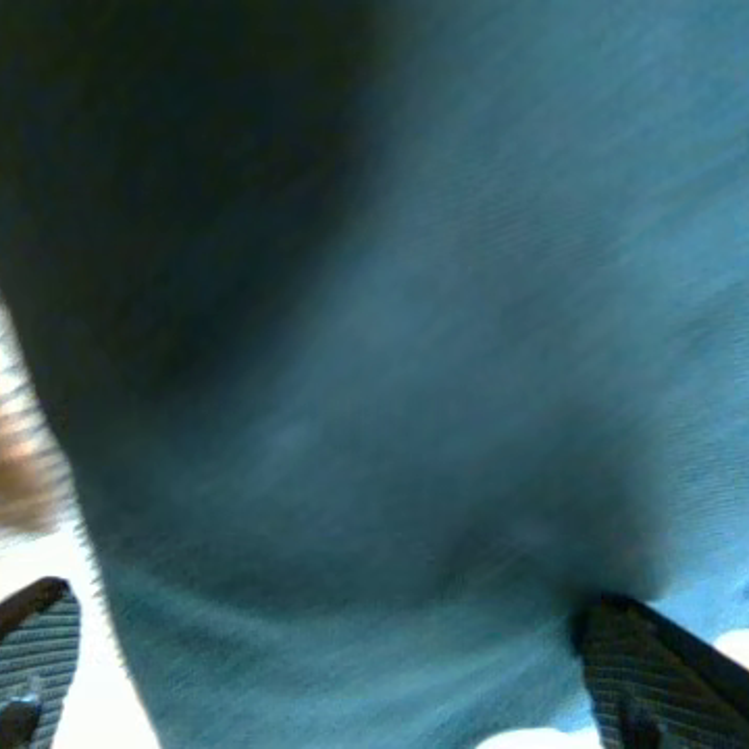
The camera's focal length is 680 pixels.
Along the camera's viewing axis, the grey garment at pixel [498, 283] is 10.0 cm out.
The planar move that aligns the end effector with the grey garment at pixel [498, 283] is 2.5 cm right and 4.0 cm up.
